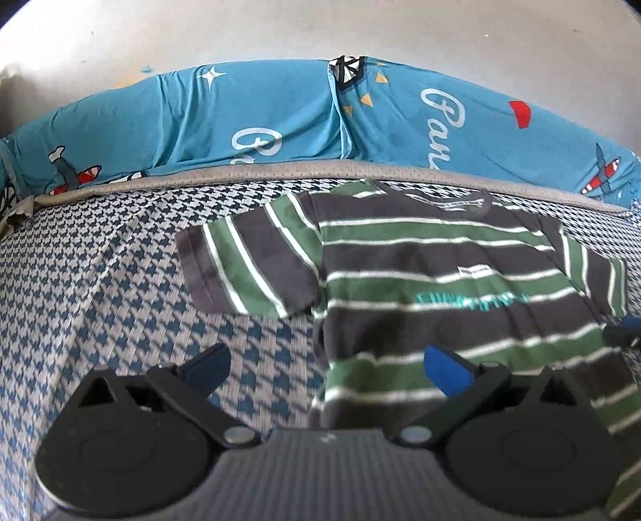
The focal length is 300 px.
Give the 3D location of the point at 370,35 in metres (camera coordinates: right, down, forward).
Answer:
(0.074, -0.421, 0.395)

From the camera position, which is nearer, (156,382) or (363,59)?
(156,382)

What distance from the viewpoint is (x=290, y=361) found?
0.22 metres

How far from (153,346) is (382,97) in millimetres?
436

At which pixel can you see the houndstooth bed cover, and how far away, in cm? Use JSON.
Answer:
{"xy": [119, 280], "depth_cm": 25.8}

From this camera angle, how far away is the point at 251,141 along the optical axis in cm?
40.8

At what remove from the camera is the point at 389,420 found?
0.18 metres

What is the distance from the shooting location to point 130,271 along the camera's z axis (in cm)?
26.9

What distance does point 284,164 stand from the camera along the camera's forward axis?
16.22 inches

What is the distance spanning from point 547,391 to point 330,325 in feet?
0.53

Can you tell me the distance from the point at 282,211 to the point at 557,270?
0.34m

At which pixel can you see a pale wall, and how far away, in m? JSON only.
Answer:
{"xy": [320, 28], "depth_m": 0.382}

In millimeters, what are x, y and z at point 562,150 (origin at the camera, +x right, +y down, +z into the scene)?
(483, -257, 431)

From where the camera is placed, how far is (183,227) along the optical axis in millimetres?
325

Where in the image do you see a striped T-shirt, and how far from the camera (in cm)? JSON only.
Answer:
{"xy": [433, 280], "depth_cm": 27.7}

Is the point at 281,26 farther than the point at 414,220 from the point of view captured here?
Yes

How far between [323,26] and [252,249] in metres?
0.42

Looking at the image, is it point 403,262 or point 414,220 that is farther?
point 414,220

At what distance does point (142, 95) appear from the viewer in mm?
345

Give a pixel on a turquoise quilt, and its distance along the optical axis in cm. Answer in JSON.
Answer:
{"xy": [261, 116], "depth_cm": 39.3}

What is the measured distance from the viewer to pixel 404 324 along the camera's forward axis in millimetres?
242
